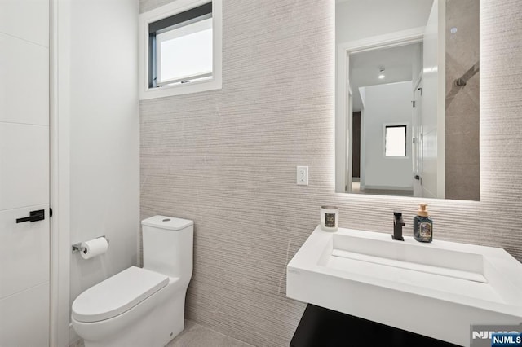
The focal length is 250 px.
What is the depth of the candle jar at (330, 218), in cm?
128.8
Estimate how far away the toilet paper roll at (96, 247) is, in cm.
160.7
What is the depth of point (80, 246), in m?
1.61
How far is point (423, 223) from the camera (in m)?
1.10
